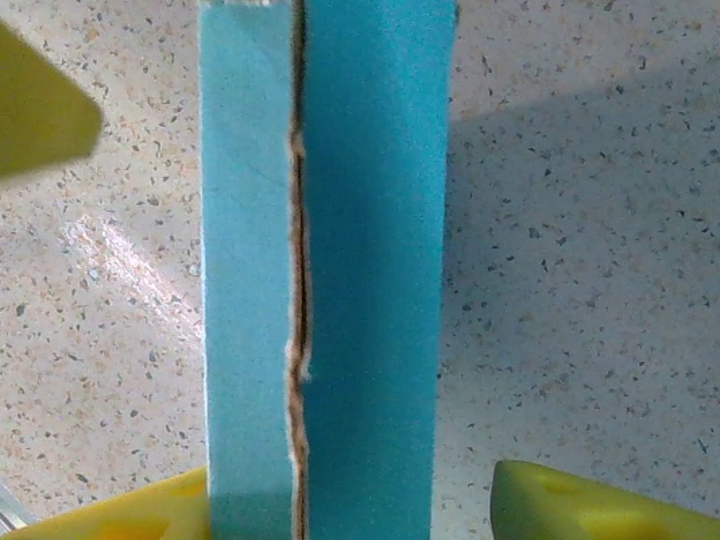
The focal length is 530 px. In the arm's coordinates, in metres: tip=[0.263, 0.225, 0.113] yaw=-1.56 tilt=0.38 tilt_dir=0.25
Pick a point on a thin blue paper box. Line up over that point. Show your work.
Thin blue paper box: at (379, 19)
Spot straight below the gripper: (369, 487)
Offset right in the picture ≈ 0.005 m
Offset up in the picture ≈ 0.071 m
Picture right, in the arm's axes = (cos(yaw), sin(yaw)) = (cos(-1.56), sin(-1.56)) = (0.011, -1.000)
Picture up, in the arm's axes = (-sin(yaw), cos(yaw)) = (1.000, 0.011)
Move = offset right · picture right + offset up · picture up = 0.005 · (0.011, -1.000) + 0.071 · (1.000, 0.011) = (0.071, -0.004) m
Goal = tip + move = (0.263, 0.225) + (0.071, -0.004) = (0.334, 0.221) m
Length of the move = √(0.071² + (-0.004)²) = 0.071 m
Lined up to begin with (within 0.02 m)? 0.071 ≥ 0.02, so no
